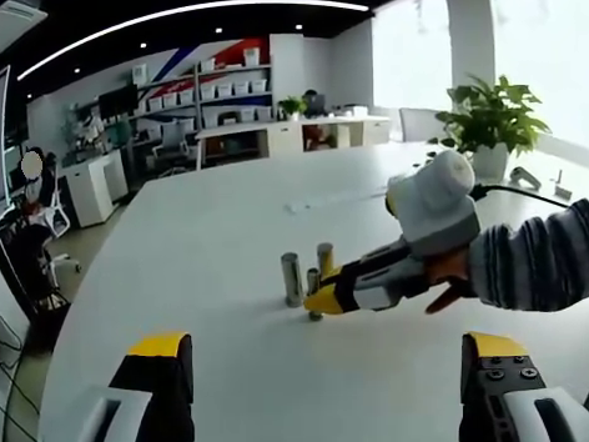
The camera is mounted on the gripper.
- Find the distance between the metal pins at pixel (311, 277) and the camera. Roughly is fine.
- 26cm.
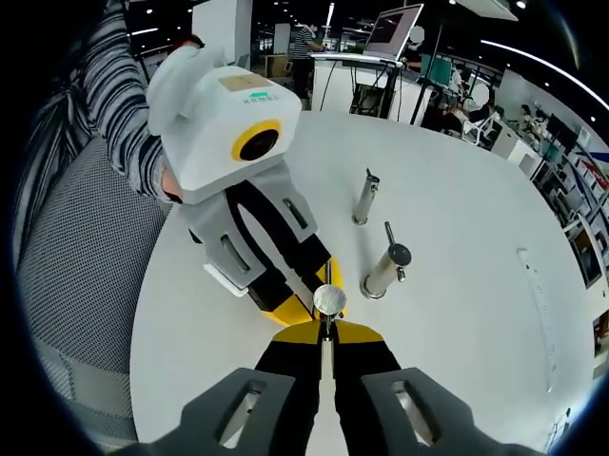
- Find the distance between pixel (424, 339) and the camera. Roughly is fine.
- 15cm.
